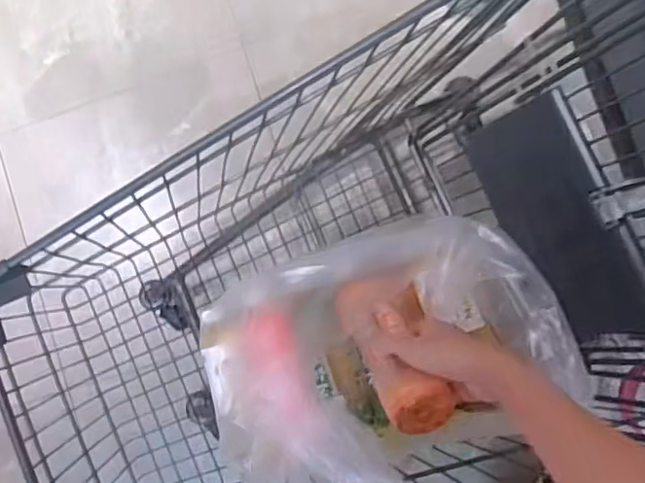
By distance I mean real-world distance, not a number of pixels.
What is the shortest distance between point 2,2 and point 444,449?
4.035 feet

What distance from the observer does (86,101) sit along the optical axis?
1.233m

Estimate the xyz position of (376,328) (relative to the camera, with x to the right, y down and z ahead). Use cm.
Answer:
(5.2, 9.4, 68.8)

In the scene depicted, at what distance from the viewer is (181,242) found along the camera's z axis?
2.756ft

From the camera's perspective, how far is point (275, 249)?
868mm

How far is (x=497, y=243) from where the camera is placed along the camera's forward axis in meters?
0.716

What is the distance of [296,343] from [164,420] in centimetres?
24.3

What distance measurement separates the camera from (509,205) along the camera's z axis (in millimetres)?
776

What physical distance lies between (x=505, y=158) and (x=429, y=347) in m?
0.248

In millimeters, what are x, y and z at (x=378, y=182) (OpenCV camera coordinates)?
(71, -85, 908)

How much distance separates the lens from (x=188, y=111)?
4.182ft

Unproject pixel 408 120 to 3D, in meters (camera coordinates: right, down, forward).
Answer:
(0.110, -0.171, 0.904)

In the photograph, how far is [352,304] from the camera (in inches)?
28.31

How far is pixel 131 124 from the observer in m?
1.251

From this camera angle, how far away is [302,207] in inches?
34.55

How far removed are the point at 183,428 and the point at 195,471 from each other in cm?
6.0
